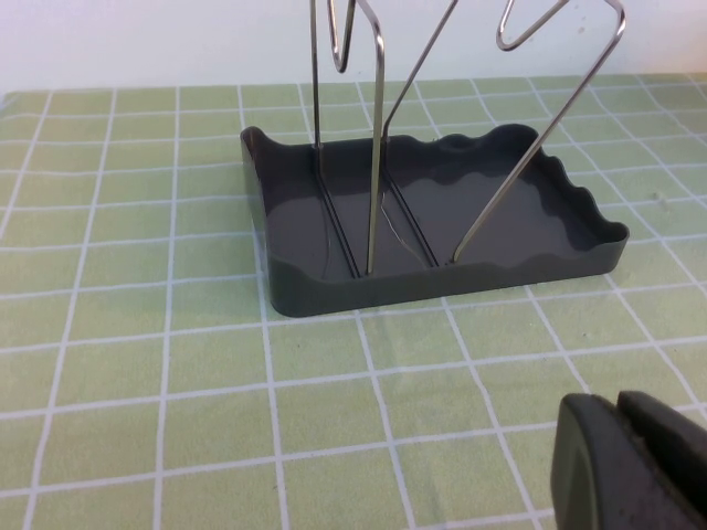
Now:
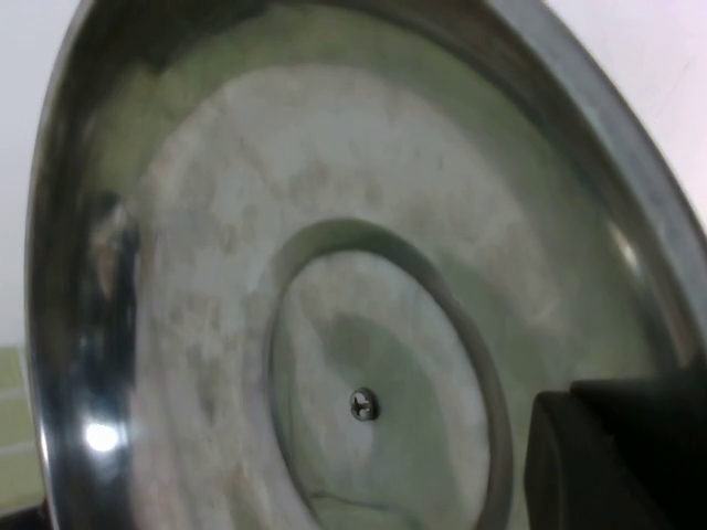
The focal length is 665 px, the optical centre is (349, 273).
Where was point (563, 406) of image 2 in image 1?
on the gripper
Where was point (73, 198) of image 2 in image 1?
out of view
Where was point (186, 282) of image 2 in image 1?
out of view
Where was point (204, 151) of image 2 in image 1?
out of view
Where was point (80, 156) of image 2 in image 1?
out of view
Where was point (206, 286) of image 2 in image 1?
out of view
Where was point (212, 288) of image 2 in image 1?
out of view
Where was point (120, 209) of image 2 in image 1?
out of view
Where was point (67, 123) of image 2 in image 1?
out of view
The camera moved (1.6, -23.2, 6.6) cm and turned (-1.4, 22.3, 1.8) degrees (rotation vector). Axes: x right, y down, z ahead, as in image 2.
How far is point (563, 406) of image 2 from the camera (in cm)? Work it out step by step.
In image 1: it moves with the camera, so can't triangulate
Depth: about 10.4 cm
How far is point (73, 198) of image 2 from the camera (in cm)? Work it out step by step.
In image 1: out of view, so can't triangulate
Depth: about 20.8 cm
